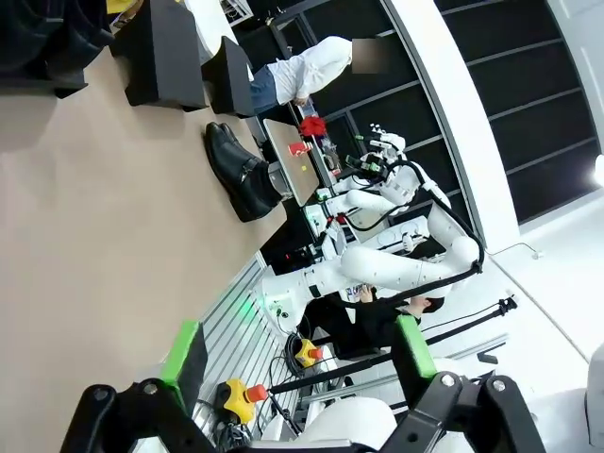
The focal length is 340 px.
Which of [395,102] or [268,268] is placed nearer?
[268,268]

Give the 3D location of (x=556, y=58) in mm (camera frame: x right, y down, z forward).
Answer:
(3404, -2320, 3224)

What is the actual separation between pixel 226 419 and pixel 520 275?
12.068 feet

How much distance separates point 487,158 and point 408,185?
10.801 ft

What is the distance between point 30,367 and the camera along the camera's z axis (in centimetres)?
22.7

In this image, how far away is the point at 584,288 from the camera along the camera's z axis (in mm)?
2462

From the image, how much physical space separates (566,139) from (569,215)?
1.04 meters

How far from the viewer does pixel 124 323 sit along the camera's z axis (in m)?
0.37

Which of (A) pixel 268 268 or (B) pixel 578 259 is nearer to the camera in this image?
(A) pixel 268 268

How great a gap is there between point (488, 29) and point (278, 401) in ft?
15.29

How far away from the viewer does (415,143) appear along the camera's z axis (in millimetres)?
4205

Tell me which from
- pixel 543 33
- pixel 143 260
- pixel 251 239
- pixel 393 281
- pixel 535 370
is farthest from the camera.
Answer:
pixel 543 33

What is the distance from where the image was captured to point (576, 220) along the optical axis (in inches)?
136.76

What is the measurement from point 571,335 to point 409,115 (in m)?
3.22

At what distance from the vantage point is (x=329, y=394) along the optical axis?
1.10m

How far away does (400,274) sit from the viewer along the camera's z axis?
999mm

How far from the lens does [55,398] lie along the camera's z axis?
0.24 meters

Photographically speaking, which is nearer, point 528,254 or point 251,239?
point 251,239

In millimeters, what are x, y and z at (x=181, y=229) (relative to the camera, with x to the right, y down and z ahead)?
(-213, -3, 583)

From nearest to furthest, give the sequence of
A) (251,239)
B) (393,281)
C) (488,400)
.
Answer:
(488,400), (251,239), (393,281)

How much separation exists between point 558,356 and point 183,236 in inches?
113.17

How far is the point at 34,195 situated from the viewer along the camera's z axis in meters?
0.30

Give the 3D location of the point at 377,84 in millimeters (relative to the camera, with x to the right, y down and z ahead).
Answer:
(980, -1913, 4102)
